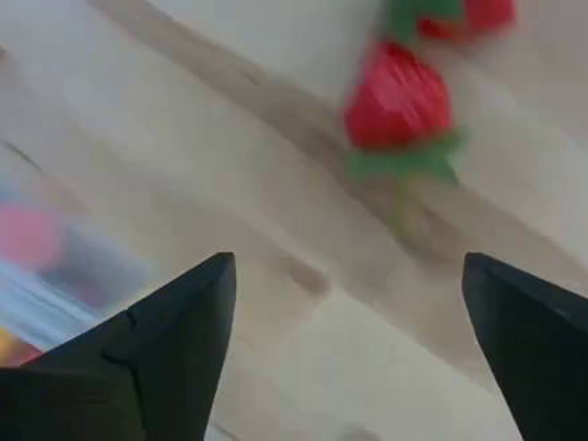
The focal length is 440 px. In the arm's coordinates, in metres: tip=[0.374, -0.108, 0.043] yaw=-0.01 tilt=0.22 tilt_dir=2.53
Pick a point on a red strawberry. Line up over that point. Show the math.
Red strawberry: at (398, 112)
Spot straight below the gripper: (375, 218)
Offset right in the image ≈ 0.007 m
Offset up in the image ≈ 0.038 m
Image right, in the arm's axes = (cos(yaw), sin(yaw)) = (cos(-0.01), sin(-0.01)) = (1.000, -0.010)
Image up, in the arm's axes = (-sin(yaw), cos(yaw)) = (0.010, 1.000)
Move = offset right × image right + offset up × image up = 0.007 × (1.000, -0.010) + 0.038 × (0.010, 1.000) = (0.007, 0.038) m
Target = tip + move = (0.374, -0.108) + (0.007, 0.038) = (0.381, -0.070) m
Distance to move = √(0.007² + 0.038²) = 0.039 m
Already lined up (within 0.02 m)? 0.039 ≥ 0.02, so no
